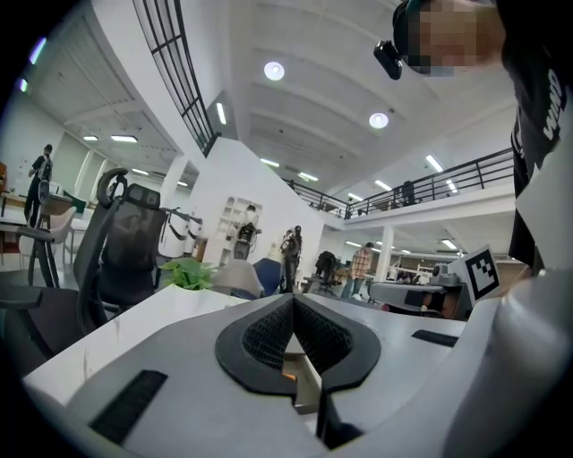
[request] Say the depth of the surface at 200,183. [m]
[reply] Approximately 3.10 m
[request] Give me the direct distance from the surface at 186,129 to the surface at 267,139. [m]
[reply] Approximately 4.56 m
[request] Quick one: depth of the surface at 273,251 (m)?
[reply] Approximately 3.44 m
[request] how far is the surface at 277,221 from the surface at 273,251 in real life
[m]
[reply] Approximately 0.81 m
[request] Now determine: the surface at 186,129 or the surface at 266,106, which is farther from the camera?
[reply] The surface at 266,106
[request] Determine whether the surface at 267,139 or the surface at 277,221 is closer to the camera.
[reply] The surface at 277,221
